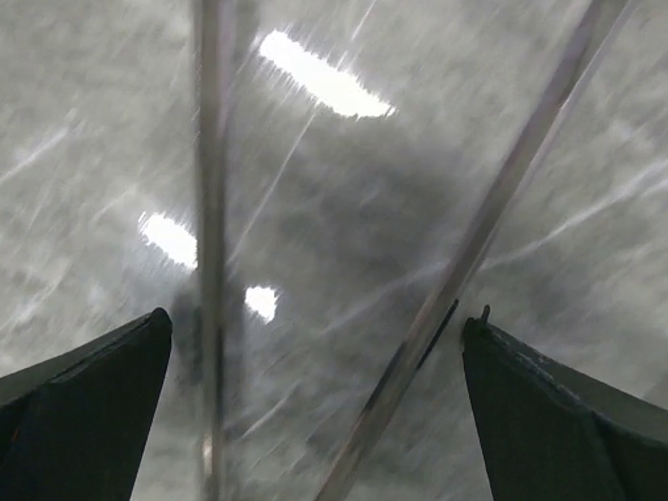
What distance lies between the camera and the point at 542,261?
0.148 m

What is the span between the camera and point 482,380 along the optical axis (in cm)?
12.8

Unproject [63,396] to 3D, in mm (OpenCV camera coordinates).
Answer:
(-49, 26, 91)

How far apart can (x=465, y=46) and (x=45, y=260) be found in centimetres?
13.7

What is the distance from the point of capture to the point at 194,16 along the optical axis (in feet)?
0.465

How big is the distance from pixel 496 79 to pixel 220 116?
0.076 meters

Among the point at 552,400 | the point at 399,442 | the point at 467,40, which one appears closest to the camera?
the point at 552,400

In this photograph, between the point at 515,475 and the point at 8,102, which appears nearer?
the point at 515,475

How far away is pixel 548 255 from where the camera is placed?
148 mm

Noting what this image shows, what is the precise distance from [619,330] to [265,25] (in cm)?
13.3

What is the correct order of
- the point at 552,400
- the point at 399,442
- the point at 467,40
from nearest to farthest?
1. the point at 552,400
2. the point at 467,40
3. the point at 399,442

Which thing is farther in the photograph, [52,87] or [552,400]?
[52,87]

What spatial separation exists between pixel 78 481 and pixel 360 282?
0.086 meters

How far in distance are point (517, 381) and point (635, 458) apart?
0.134 feet

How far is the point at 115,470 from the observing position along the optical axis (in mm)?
112

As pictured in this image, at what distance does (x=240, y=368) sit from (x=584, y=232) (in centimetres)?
10.9

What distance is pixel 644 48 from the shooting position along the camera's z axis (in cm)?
13.7

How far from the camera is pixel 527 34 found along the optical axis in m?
0.138

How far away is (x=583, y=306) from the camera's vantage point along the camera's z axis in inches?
5.88

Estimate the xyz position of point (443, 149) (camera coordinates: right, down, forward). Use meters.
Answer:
(0.030, -0.028, 0.144)

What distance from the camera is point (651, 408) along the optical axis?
0.083 metres

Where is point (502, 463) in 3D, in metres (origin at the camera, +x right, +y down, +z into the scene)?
(0.037, 0.047, 0.112)
